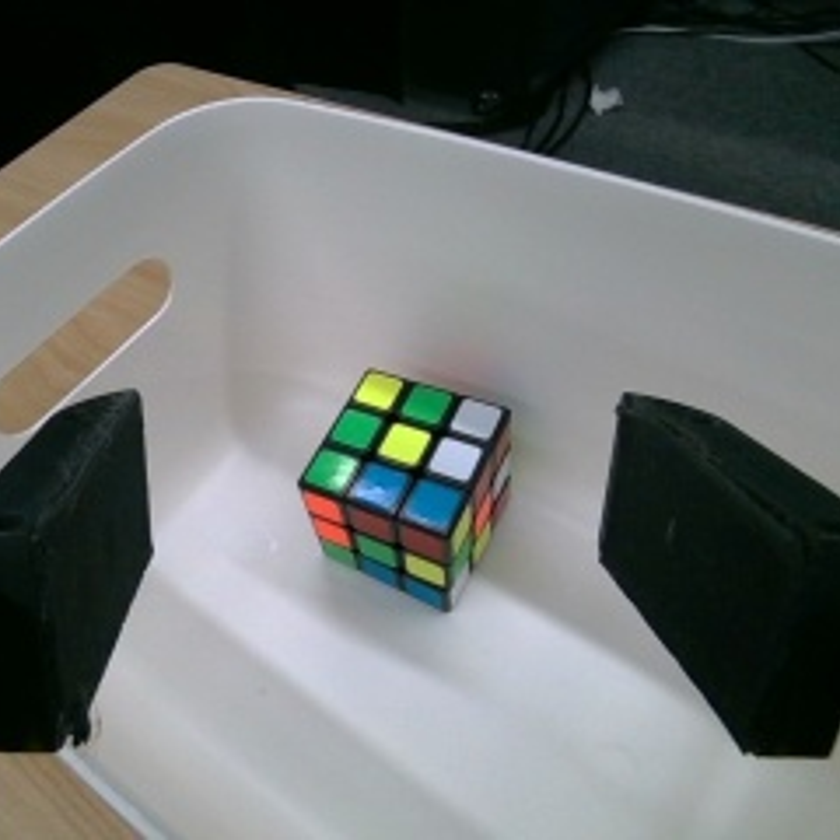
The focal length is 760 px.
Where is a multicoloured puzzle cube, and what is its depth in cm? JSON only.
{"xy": [404, 481], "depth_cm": 25.1}
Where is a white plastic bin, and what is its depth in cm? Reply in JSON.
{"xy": [323, 708], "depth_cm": 26.9}
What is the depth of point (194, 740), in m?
0.27
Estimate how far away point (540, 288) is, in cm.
23.7
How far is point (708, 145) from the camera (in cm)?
140.8
